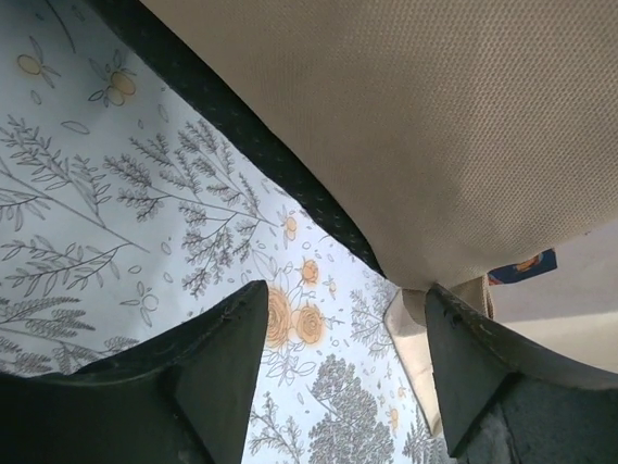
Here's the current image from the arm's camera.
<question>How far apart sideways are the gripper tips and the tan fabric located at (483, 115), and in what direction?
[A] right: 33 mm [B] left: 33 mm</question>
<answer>A</answer>
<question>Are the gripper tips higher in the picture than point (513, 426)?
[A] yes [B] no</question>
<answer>A</answer>
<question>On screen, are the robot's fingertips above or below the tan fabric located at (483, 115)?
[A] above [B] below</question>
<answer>B</answer>
